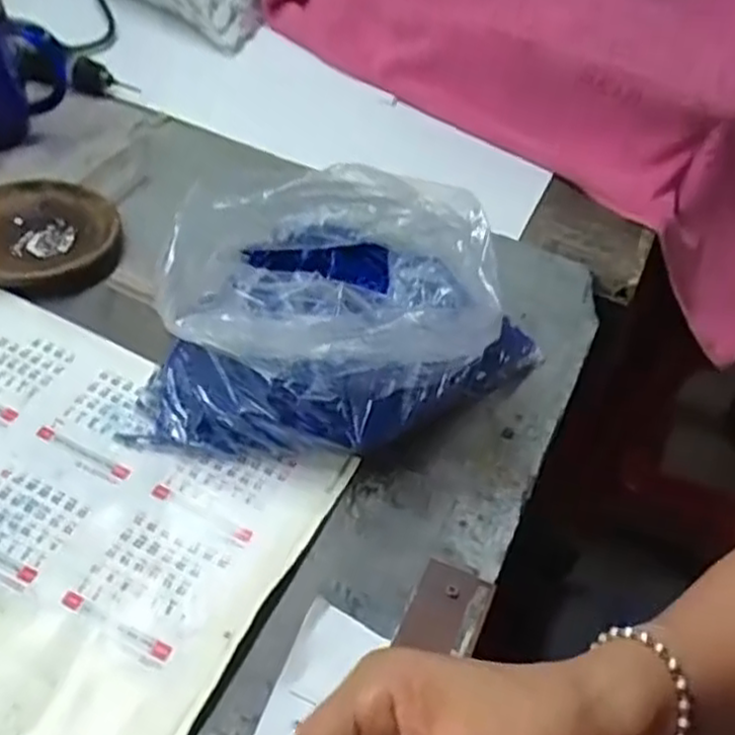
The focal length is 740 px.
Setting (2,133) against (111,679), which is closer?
(111,679)

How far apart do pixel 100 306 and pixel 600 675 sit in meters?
0.39

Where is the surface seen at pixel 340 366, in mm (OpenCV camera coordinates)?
(-14, 0, 394)

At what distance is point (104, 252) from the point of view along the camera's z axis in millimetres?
529

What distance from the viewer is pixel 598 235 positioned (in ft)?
1.99

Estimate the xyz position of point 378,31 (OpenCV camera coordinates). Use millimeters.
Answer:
(11, -347, 763)

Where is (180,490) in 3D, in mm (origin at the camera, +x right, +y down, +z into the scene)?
(-104, 69, 412)

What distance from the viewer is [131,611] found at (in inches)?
14.28

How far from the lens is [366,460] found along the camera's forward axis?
43.2 cm

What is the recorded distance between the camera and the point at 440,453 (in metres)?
0.44

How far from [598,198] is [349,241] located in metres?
0.29

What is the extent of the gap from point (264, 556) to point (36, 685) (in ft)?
0.39

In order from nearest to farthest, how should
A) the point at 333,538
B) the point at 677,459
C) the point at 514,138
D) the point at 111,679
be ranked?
1. the point at 111,679
2. the point at 333,538
3. the point at 514,138
4. the point at 677,459

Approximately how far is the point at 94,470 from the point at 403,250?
234 mm

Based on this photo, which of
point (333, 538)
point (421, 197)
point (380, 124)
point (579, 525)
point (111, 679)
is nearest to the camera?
point (111, 679)

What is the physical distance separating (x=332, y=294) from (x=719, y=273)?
1.479 ft

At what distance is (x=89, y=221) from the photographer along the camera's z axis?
1.816 feet

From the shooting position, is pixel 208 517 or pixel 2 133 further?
pixel 2 133

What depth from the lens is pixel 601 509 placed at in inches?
40.74

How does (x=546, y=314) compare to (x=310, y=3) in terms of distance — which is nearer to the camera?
(x=546, y=314)

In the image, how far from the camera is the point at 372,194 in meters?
0.48

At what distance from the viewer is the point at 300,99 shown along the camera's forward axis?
841 mm

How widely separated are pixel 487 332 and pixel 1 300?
1.073ft
